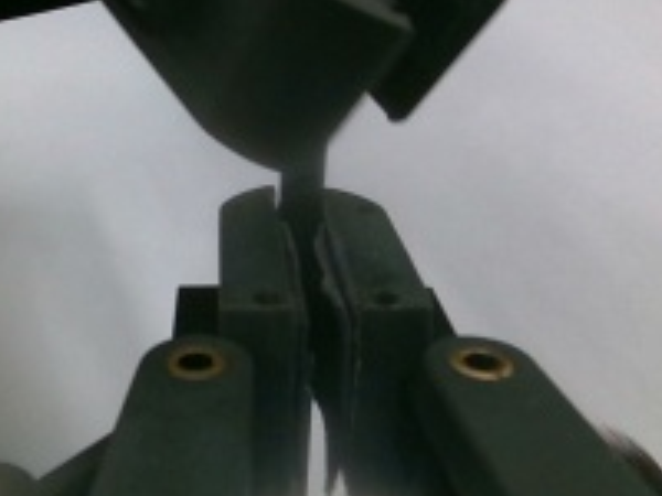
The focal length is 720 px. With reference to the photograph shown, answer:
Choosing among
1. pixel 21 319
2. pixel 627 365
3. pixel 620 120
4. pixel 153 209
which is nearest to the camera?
pixel 627 365

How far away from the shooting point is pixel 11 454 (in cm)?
19.8

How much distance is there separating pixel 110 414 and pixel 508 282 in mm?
131

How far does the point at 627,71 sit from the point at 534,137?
0.07 metres

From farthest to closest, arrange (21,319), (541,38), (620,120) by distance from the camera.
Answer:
(541,38) > (620,120) > (21,319)

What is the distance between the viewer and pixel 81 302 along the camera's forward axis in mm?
242

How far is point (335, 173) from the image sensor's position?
11.46 inches

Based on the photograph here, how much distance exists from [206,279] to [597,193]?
0.472ft

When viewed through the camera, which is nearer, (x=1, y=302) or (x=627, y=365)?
(x=627, y=365)

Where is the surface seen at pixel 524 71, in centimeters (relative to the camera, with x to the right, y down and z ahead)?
(8.8, -8.2, 34.1)

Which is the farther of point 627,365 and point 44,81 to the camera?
point 44,81

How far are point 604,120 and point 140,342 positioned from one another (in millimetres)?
206

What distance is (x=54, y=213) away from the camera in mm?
279

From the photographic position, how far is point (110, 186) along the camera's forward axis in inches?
11.46

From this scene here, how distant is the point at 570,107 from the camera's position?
0.32 meters

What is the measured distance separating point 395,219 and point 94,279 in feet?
0.36

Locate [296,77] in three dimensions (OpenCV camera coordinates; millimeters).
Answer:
(-4, -17, 73)

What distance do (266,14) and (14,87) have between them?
33.9 cm

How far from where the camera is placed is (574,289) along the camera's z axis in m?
0.24

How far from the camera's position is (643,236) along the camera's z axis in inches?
10.08

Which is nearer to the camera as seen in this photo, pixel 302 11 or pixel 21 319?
pixel 302 11

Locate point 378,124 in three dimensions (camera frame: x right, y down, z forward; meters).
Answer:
(0.020, -0.054, 0.315)

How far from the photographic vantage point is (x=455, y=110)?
31.9cm
